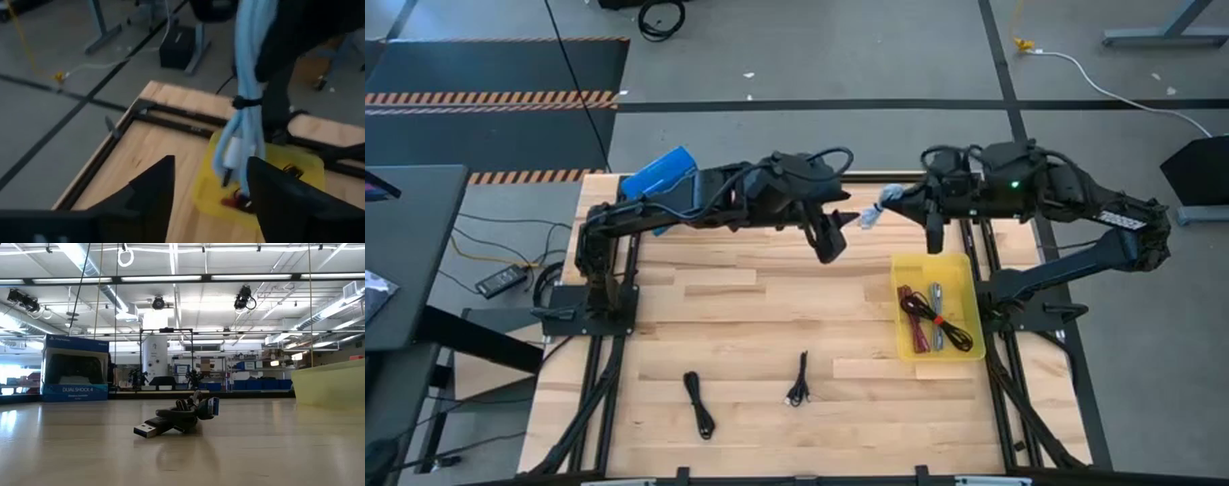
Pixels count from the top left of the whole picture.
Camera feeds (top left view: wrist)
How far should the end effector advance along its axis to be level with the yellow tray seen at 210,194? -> 343mm
